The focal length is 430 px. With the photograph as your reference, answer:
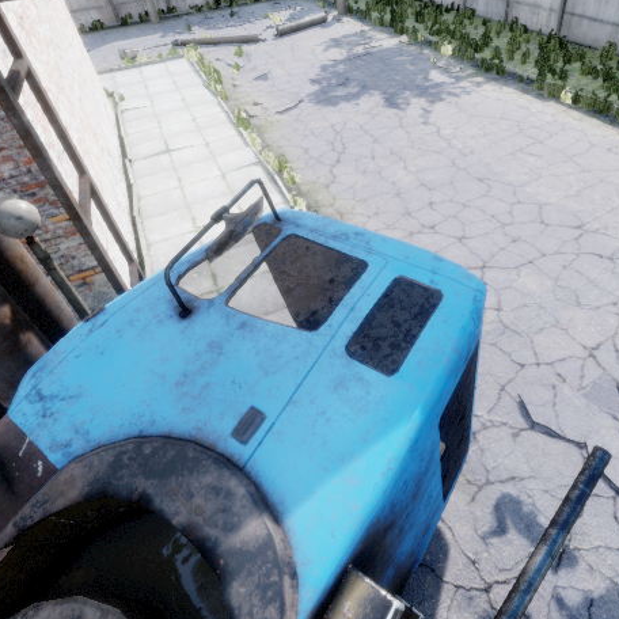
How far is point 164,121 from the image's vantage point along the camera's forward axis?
1340 centimetres

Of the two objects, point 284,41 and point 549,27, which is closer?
point 549,27

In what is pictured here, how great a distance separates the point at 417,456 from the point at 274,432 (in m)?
0.76

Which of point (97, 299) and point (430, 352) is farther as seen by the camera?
point (97, 299)

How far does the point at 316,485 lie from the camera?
7.01 ft

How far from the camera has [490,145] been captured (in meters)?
9.95

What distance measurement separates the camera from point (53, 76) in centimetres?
709

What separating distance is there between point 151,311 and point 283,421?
1273 mm

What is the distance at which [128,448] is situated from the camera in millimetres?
2441

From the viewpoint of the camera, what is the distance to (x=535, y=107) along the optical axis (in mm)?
11052

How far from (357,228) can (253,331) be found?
3.51 feet

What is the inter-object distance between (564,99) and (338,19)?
1343 cm

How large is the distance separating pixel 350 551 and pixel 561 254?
22.8ft

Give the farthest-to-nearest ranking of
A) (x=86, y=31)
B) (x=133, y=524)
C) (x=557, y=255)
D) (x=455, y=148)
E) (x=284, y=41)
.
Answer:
1. (x=86, y=31)
2. (x=284, y=41)
3. (x=455, y=148)
4. (x=557, y=255)
5. (x=133, y=524)

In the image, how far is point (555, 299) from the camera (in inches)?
256

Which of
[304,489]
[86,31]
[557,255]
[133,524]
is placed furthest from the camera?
[86,31]

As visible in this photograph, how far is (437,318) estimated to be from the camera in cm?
246

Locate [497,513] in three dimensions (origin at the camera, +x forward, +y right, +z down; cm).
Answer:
(474, 204, 217)

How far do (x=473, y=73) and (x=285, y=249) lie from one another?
13249 millimetres

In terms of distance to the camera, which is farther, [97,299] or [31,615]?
[97,299]

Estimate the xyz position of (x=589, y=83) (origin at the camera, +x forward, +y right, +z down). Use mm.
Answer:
(11721, 8495, -6840)

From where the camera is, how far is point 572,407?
209 inches

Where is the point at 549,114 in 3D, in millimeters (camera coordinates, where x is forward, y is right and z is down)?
(10687, 6499, -5279)
